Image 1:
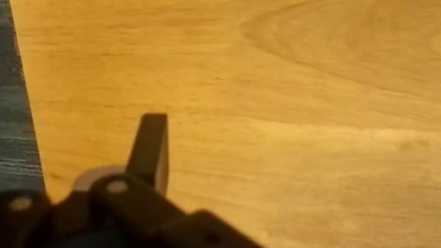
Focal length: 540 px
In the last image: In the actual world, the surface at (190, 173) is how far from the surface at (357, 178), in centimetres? ~10.2cm
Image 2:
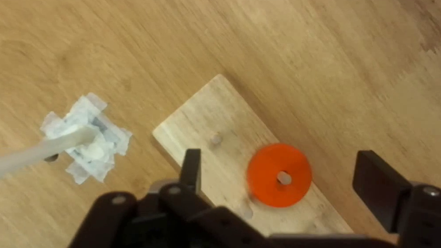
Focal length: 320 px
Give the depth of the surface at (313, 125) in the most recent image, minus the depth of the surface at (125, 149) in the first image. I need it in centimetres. -14.9cm
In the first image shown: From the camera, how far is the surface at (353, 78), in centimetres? ~28.5cm
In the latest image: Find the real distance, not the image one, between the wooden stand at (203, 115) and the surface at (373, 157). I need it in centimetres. ~9.1cm
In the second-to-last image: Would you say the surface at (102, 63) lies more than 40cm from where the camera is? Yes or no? No
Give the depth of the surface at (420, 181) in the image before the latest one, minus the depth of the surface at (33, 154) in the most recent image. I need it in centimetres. 16.3cm
